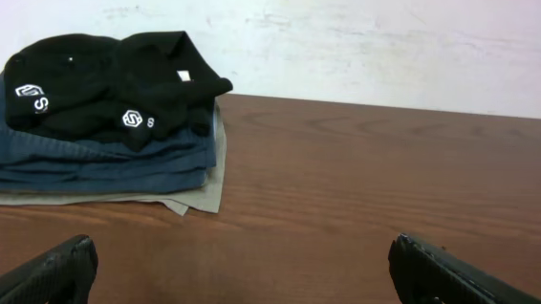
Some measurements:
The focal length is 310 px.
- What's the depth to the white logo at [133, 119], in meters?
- 0.311 meters.
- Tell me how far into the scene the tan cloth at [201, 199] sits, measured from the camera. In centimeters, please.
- 34.1 centimeters.
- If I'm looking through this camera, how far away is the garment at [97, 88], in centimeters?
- 30.8 centimeters.
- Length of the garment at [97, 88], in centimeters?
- 23.5 centimeters.
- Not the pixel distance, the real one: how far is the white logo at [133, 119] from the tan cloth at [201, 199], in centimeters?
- 11.1 centimeters.
